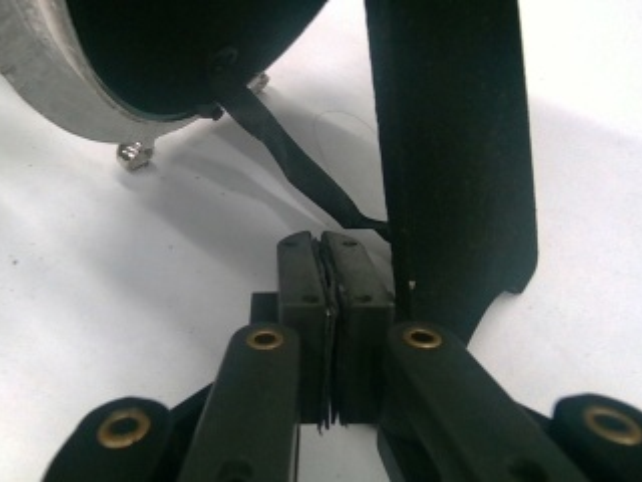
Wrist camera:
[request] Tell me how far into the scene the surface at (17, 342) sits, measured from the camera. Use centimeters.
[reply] 10.6
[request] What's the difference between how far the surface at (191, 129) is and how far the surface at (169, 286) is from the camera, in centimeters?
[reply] 3.7
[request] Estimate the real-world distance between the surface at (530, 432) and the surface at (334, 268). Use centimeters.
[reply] 4.4
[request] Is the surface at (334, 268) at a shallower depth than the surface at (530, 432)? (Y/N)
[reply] N
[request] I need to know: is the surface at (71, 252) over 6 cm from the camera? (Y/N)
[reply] Y
